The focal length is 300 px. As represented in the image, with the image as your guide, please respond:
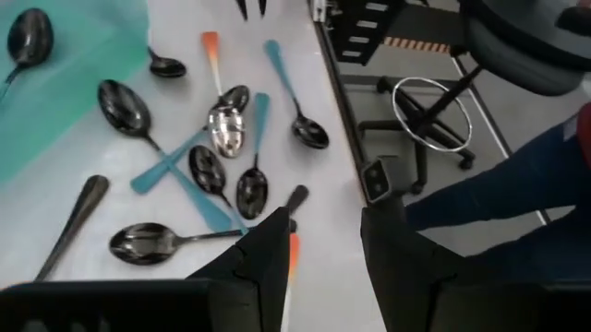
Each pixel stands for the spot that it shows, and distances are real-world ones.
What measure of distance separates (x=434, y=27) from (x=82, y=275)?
7.804ft

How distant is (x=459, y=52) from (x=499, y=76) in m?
0.17

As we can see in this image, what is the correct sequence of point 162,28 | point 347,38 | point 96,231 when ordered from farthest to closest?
1. point 347,38
2. point 162,28
3. point 96,231

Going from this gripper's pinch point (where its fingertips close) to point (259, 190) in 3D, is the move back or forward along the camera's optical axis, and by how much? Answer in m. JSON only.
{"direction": "forward", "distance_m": 0.206}

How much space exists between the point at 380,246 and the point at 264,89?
1.121ft

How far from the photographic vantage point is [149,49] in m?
0.37

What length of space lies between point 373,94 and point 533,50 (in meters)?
0.73

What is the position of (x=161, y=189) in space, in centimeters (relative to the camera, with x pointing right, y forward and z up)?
(-13.8, 29.9, -2.1)

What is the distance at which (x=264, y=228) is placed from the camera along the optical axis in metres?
0.09

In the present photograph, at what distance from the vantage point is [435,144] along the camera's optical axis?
147.6cm

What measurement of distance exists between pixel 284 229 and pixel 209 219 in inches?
9.05

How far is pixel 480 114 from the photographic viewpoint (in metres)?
1.79

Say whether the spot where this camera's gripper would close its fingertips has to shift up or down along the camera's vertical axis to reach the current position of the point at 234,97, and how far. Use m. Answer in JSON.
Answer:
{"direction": "up", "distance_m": 0.103}

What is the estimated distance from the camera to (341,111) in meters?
0.42

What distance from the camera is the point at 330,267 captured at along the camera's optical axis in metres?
0.31

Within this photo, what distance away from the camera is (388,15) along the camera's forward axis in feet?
2.06

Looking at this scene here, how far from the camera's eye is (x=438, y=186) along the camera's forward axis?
144.6 centimetres

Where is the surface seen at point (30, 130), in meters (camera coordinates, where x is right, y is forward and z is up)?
(-0.260, 0.286, 0.037)

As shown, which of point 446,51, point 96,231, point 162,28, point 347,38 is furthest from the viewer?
point 446,51

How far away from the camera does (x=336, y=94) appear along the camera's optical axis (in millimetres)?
429

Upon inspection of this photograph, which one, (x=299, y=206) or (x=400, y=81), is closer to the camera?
(x=299, y=206)

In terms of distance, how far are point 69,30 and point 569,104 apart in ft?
9.26

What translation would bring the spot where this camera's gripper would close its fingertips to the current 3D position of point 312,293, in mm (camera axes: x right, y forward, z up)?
(4, 184, -104)

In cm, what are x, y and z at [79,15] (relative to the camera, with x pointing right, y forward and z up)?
(-27.0, 36.5, 19.0)

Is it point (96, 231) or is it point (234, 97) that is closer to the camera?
point (96, 231)

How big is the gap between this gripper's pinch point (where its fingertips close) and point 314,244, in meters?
0.22

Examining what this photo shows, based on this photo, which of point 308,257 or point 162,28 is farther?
point 162,28
